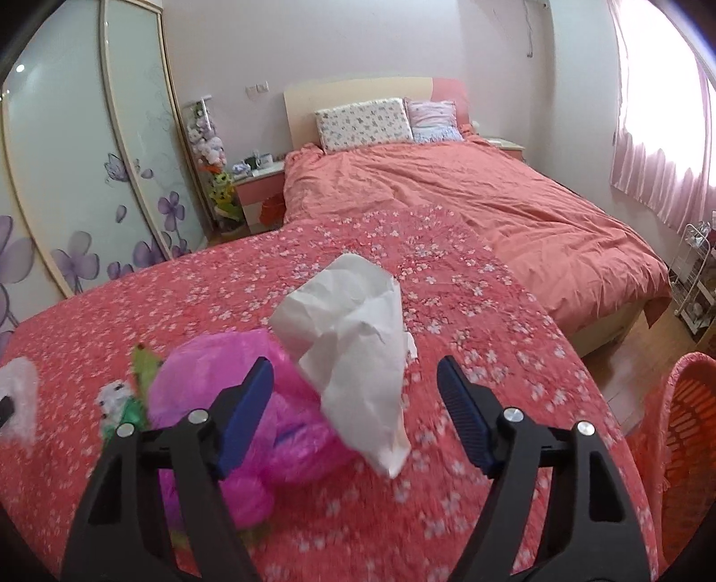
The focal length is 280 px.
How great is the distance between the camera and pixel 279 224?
1.875 meters

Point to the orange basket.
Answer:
(685, 425)

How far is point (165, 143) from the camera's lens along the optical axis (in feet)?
4.605

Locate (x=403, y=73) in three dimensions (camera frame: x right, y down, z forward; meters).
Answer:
(0.378, -1.787, 1.690)

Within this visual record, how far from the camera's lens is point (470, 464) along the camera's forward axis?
12.7 cm

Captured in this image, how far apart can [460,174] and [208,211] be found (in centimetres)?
200.9

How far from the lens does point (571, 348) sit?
17.0 cm

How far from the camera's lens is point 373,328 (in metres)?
0.124

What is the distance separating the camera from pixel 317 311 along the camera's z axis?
14.2cm

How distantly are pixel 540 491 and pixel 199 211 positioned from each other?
97.60 inches

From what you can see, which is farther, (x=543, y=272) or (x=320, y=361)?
(x=543, y=272)

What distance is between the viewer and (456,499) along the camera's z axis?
4.42 inches

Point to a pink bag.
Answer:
(273, 405)

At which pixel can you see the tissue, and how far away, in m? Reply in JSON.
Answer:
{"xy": [354, 354], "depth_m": 0.119}

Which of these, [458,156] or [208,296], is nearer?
[208,296]

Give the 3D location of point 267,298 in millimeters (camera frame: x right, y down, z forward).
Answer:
(-87, 5, 260)

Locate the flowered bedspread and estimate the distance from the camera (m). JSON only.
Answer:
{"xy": [448, 278], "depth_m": 0.251}

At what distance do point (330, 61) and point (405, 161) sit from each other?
114.0 cm

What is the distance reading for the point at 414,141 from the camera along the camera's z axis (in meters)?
1.770

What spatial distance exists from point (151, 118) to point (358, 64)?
1.587 meters

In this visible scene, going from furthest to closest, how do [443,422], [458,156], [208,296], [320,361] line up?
[458,156]
[208,296]
[443,422]
[320,361]
